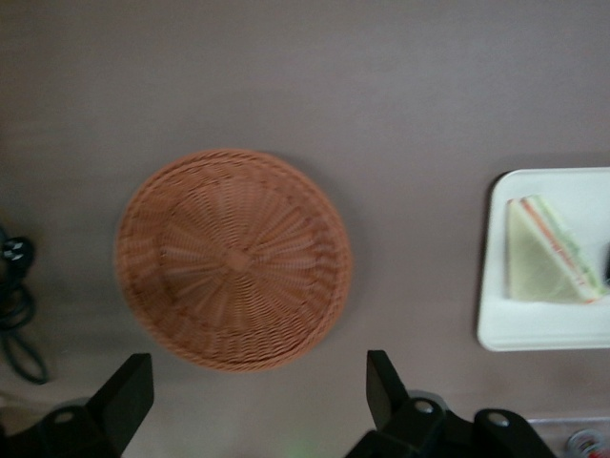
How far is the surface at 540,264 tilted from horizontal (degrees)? around 1°
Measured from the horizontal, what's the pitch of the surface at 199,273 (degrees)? around 2°
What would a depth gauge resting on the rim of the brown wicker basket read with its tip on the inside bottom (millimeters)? around 45mm
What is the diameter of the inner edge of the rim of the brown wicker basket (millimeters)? around 274mm
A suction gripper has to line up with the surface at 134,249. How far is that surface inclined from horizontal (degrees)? around 53°
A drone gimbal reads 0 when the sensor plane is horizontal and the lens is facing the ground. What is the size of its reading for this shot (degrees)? around 14°
